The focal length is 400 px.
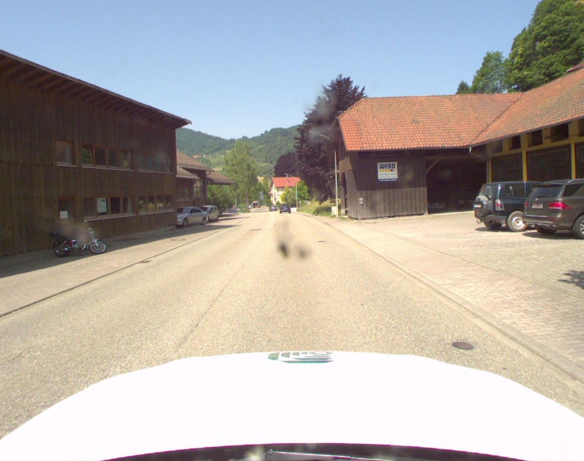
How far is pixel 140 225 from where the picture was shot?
22.5 m

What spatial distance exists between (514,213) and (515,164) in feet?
36.3

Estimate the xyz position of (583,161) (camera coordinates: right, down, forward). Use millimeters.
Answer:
(13457, -3153, 18084)

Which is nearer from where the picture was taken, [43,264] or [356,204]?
[43,264]

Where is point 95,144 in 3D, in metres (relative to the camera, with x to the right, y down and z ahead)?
(-9.23, -4.05, 18.67)

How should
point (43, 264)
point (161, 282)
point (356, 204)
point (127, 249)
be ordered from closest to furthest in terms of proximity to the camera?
point (161, 282) → point (43, 264) → point (127, 249) → point (356, 204)

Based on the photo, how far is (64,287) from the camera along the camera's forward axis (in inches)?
335

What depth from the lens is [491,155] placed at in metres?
26.2

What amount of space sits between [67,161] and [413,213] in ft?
67.1

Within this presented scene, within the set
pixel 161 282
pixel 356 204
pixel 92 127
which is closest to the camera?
pixel 161 282

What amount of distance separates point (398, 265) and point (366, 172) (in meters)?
18.0

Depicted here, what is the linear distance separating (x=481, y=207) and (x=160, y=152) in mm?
18285

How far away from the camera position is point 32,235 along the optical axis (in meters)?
15.4

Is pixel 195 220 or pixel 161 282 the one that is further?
pixel 195 220

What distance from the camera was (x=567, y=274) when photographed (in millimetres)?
6666

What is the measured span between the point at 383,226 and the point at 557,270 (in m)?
14.4

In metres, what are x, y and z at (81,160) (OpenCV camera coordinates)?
(-9.45, -3.14, 17.93)

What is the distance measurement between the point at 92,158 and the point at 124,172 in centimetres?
298

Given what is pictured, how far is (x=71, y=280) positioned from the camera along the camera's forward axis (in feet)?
30.2

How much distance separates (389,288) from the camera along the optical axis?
23.1 feet

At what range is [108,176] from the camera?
64.7 feet

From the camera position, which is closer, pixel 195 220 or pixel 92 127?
pixel 92 127

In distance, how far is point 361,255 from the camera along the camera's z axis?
1142cm
